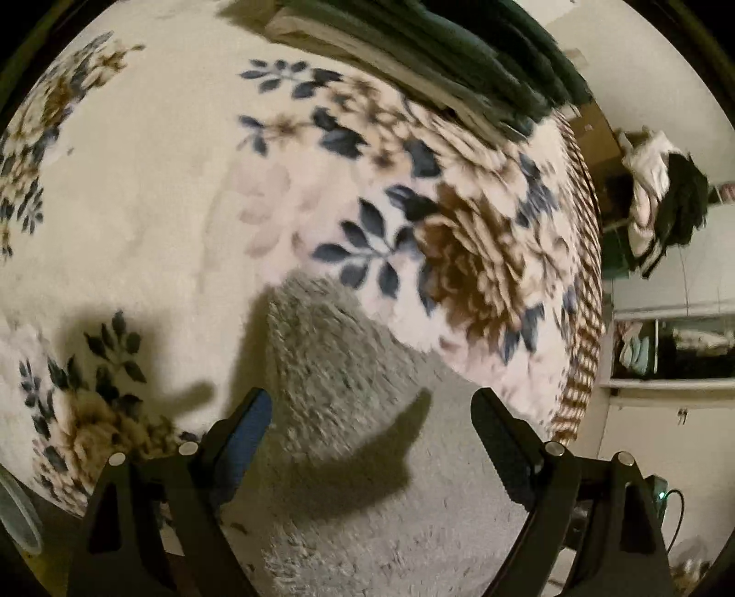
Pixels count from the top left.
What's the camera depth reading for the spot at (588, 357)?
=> roughly 39.3 centimetres
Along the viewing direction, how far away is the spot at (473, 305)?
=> roughly 25.2 centimetres
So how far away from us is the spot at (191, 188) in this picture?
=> roughly 14.8 centimetres
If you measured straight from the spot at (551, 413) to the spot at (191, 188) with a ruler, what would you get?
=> roughly 48.4 centimetres
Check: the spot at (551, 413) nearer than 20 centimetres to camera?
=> nope
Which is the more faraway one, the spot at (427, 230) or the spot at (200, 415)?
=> the spot at (427, 230)
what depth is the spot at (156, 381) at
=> roughly 15.2 centimetres
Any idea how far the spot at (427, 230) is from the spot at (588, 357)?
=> roughly 40.9 centimetres
